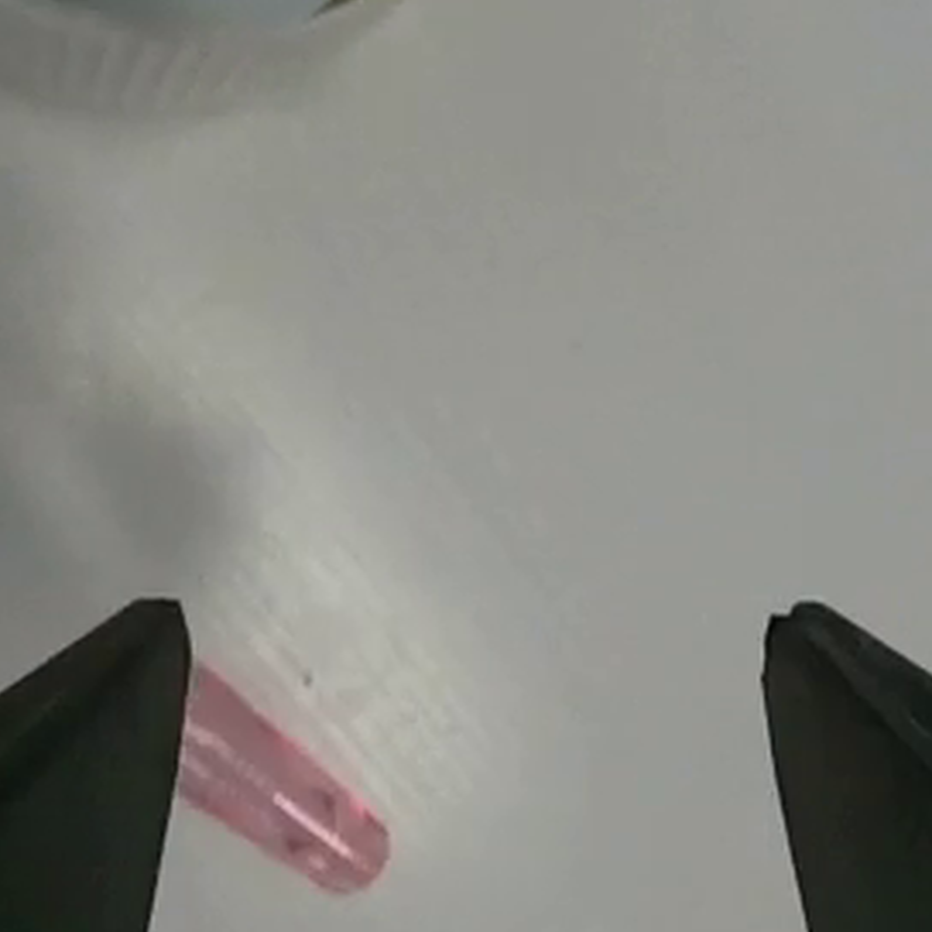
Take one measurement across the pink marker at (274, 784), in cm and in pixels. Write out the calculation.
Actual size ≈ 2.5 cm
Endpoints: (234, 831), (304, 752)
Apparent size = sqrt((304 - 234)^2 + (831 - 752)^2) = 106 px
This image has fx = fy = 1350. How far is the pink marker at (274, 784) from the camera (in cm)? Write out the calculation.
Distance = focal length * actual size / apparent size = 1350 * 2.5 / 106 = 31.8 cm
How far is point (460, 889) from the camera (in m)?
0.345
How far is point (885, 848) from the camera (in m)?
0.105
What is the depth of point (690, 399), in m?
0.360
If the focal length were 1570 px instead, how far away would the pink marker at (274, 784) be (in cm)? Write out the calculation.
Distance = focal length * actual size / apparent size = 1570 * 2.5 / 106 = 37.0 cm
